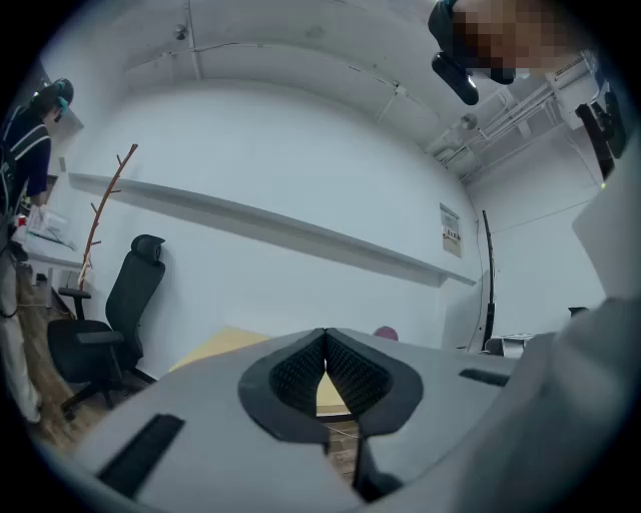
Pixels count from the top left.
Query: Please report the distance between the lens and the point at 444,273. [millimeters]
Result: Maybe 1246 mm.
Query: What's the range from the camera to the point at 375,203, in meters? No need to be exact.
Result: 1.05 m, roughly.
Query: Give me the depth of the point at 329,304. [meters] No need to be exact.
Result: I'd estimate 1.02 m.
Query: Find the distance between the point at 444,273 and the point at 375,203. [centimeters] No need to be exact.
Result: Approximately 101 cm.
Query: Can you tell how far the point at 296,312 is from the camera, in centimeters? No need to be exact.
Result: Depth: 95 cm.
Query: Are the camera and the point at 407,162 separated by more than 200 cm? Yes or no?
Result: no
